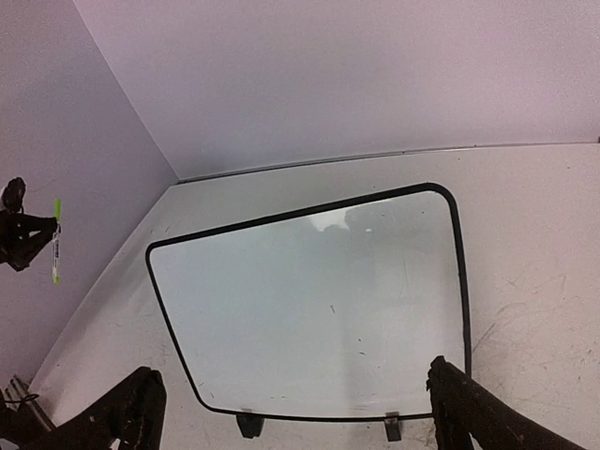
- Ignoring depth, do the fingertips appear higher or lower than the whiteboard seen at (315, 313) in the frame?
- lower
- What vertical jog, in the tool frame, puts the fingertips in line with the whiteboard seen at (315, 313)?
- 100 millimeters down
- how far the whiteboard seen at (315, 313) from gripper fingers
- 179 millimeters
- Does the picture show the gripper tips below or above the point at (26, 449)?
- above
